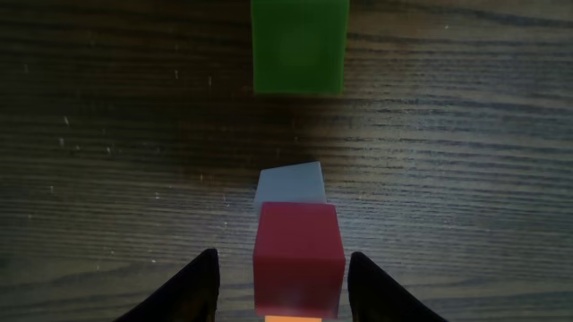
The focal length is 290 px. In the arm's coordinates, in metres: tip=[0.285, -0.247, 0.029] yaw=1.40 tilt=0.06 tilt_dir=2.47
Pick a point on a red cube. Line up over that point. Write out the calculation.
Red cube: pixel (298, 259)
Spot straight below the gripper: (280, 268)
Gap right in the picture ≈ 0.006 m
Gap up in the picture ≈ 0.015 m
Picture right, in the arm's axes = (cos(yaw), sin(yaw)) = (cos(1.40), sin(1.40)) = (0.170, 0.985)
Picture up, in the arm's axes = (-sin(yaw), cos(yaw)) = (-0.985, 0.170)
Move = gap right × picture right + gap up × picture up = 0.006 × (0.170, 0.985) + 0.015 × (-0.985, 0.170) = (-0.014, 0.008) m
New position = tip + move = (0.285, -0.247) + (-0.014, 0.008) = (0.271, -0.239) m
Length of the move = √((-0.014)² + 0.008²) = 0.016 m
Lined up before the move (within 0.02 m)? 0.016 < 0.02, so yes
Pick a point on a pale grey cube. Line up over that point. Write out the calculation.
Pale grey cube: pixel (288, 185)
Spot straight below the gripper: (280, 268)
Gap right in the picture ≈ 0.003 m
Gap up in the picture ≈ 0.018 m
Picture right, in the arm's axes = (cos(yaw), sin(yaw)) = (cos(1.40), sin(1.40)) = (0.170, 0.985)
Picture up, in the arm's axes = (-sin(yaw), cos(yaw)) = (-0.985, 0.170)
Move = gap right × picture right + gap up × picture up = 0.003 × (0.170, 0.985) + 0.018 × (-0.985, 0.170) = (-0.017, 0.006) m
New position = tip + move = (0.285, -0.247) + (-0.017, 0.006) = (0.268, -0.241) m
Length of the move = √((-0.017)² + 0.006²) = 0.018 m
Lined up before the move (within 0.02 m)? 0.018 < 0.02, so yes
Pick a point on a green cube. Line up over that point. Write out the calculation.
Green cube: pixel (298, 45)
Spot straight below the gripper: (280, 268)
Gap right in the picture ≈ 0.006 m
Gap up in the picture ≈ 0.069 m
Picture right, in the arm's axes = (cos(yaw), sin(yaw)) = (cos(1.40), sin(1.40)) = (0.170, 0.985)
Picture up, in the arm's axes = (-sin(yaw), cos(yaw)) = (-0.985, 0.170)
Move = gap right × picture right + gap up × picture up = 0.006 × (0.170, 0.985) + 0.069 × (-0.985, 0.170) = (-0.067, 0.018) m
New position = tip + move = (0.285, -0.247) + (-0.067, 0.018) = (0.218, -0.229) m
Length of the move = √((-0.067)² + 0.018²) = 0.069 m
Lined up before the move (within 0.02 m)? 0.069 ≥ 0.02, so no
